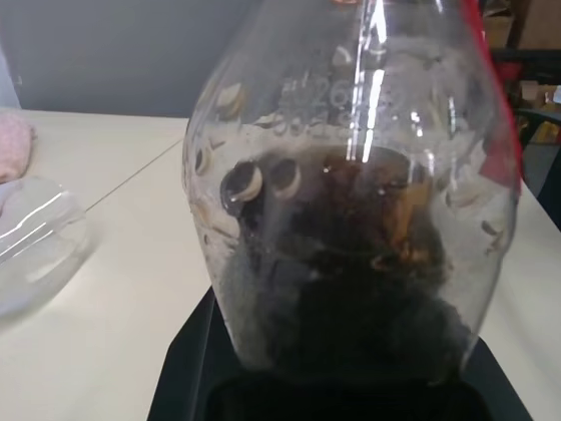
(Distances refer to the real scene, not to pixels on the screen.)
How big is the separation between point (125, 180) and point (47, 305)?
19.6 centimetres

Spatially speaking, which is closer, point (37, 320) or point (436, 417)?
point (436, 417)

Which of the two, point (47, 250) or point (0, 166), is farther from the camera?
point (0, 166)

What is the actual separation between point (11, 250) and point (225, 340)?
10.80 inches

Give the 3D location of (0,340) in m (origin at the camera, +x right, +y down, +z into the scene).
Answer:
(-0.165, 0.077, 0.225)

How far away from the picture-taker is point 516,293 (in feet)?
0.821

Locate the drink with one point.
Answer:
(359,271)

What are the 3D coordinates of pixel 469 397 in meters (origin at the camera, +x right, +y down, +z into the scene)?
(0.029, 0.029, 0.060)

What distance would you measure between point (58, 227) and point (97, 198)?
8.5 centimetres

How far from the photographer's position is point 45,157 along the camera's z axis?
1.567 feet

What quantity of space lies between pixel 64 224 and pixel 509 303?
32.1cm

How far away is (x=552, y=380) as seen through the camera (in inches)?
7.94

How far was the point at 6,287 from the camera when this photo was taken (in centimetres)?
25.2

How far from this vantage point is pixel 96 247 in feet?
1.001

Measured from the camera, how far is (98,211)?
14.08 inches

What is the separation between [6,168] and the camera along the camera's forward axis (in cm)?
42.2

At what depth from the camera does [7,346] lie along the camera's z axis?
0.223 meters
